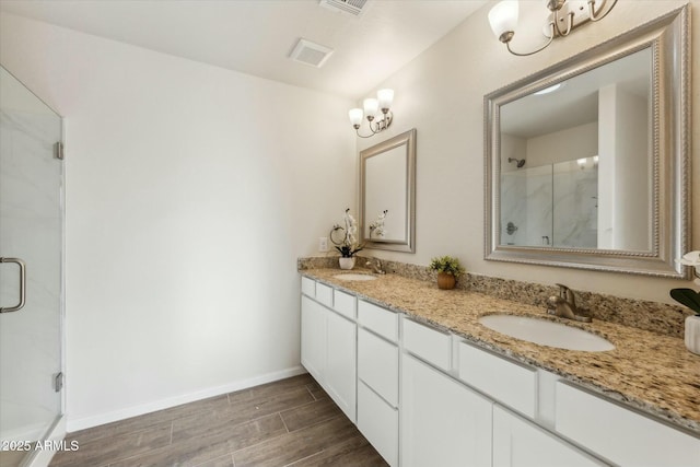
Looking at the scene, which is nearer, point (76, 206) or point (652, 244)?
point (652, 244)

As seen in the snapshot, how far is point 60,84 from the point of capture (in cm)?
180

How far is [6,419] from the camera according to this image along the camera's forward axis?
1486 millimetres

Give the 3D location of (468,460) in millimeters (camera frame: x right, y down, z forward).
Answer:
(415, 795, 1019)

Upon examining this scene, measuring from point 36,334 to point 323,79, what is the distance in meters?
2.55

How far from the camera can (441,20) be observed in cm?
173

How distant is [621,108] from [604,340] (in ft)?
2.82

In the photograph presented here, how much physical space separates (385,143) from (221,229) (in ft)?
4.81

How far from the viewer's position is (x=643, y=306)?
103 centimetres

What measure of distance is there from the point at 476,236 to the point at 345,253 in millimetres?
1188

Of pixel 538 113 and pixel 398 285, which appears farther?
pixel 398 285

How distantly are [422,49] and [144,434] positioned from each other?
10.0 feet

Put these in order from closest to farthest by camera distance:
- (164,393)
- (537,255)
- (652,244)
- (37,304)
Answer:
(652,244) → (537,255) → (37,304) → (164,393)

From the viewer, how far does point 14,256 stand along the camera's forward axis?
1.54m

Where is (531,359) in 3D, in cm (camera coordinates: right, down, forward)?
(50, 35, 81)

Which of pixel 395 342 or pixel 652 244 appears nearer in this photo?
pixel 652 244

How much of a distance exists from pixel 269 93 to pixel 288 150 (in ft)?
1.57

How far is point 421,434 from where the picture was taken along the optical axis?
4.04 ft

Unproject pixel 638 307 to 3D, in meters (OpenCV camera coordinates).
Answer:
(1.03, 0.27, 1.04)

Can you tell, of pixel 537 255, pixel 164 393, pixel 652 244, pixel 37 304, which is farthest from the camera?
pixel 164 393

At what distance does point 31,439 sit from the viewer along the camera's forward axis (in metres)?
1.54

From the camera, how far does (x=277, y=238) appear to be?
8.07 ft

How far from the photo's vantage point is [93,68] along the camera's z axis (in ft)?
6.16
